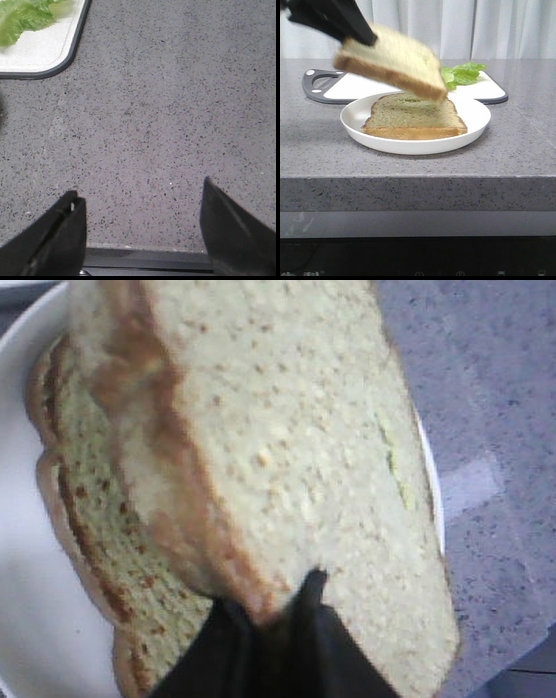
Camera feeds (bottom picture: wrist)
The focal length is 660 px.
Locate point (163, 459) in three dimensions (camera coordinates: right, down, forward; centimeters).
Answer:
(-1.8, -0.5, 10.6)

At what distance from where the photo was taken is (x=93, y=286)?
0.108 metres

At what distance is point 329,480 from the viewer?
13.4cm

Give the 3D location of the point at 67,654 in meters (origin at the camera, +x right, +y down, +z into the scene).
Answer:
(-0.065, 0.051, 0.204)

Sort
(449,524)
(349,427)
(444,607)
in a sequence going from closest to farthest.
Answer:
1. (349,427)
2. (444,607)
3. (449,524)

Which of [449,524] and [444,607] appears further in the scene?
[449,524]

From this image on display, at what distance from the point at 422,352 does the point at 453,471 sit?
0.189ft

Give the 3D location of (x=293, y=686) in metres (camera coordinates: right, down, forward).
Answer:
(0.002, 0.031, 0.105)

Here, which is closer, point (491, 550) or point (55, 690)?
point (55, 690)

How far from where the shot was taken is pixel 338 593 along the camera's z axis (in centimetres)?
13.1

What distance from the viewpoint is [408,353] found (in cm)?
30.8

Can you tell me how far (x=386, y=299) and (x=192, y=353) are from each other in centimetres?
21.7

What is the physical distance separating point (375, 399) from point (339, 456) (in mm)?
24

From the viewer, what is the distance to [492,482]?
322 millimetres

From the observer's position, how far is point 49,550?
0.207m

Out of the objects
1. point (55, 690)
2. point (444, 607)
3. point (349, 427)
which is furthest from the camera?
point (55, 690)

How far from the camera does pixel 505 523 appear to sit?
0.322m

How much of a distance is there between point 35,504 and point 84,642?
46mm

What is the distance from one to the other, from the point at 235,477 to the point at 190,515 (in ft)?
0.034

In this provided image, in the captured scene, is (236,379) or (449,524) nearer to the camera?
(236,379)

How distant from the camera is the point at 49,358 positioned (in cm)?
20.1

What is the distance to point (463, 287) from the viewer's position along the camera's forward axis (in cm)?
33.4

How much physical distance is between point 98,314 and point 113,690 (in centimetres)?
13.8
